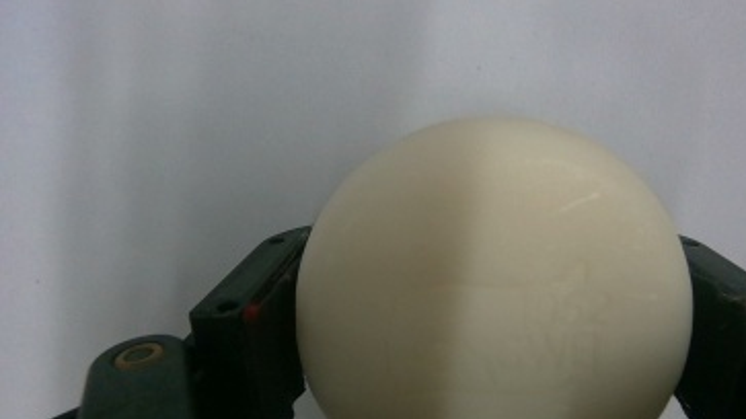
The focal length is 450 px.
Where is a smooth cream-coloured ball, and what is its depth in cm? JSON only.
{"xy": [494, 298], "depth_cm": 6.7}
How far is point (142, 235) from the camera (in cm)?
10.7
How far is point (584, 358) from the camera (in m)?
0.07
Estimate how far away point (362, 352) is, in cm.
7.1
